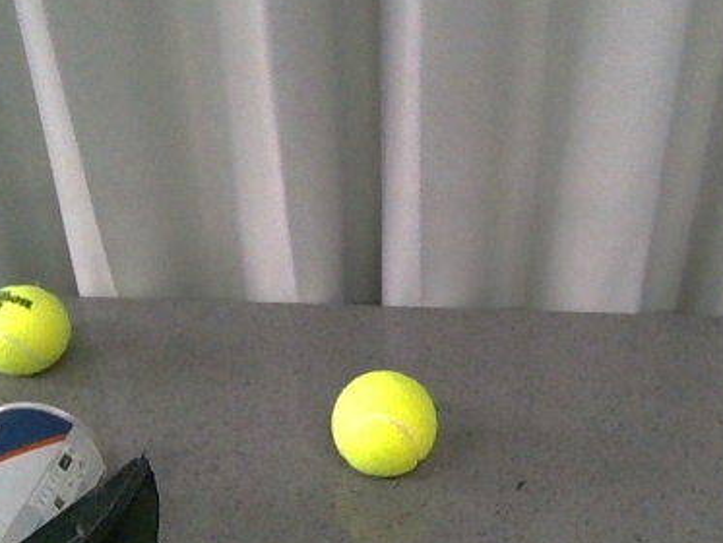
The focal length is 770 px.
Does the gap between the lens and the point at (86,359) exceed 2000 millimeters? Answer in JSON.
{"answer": false}
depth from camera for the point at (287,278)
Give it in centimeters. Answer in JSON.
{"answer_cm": 70.1}
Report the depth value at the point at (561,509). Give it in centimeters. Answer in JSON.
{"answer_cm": 47.2}
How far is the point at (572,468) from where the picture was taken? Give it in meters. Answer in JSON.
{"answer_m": 0.508}
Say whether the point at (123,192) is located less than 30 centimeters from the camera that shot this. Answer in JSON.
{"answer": false}
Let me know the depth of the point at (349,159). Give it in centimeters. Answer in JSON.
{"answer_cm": 67.6}
